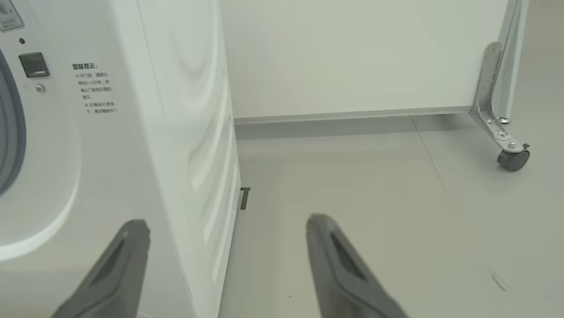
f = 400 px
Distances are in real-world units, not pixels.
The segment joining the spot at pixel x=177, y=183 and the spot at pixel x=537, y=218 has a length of 26.5in.
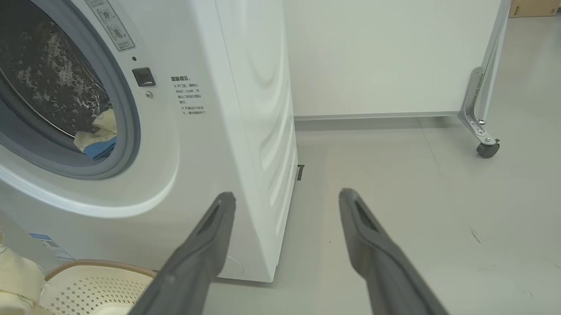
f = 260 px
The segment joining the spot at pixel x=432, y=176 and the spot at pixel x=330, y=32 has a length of 19.4in.
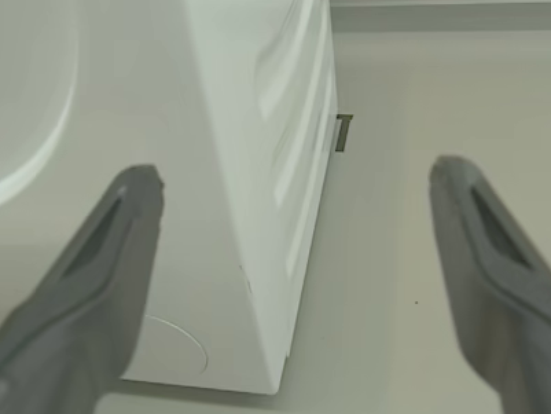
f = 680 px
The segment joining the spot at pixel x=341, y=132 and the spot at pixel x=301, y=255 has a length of 9.8in.
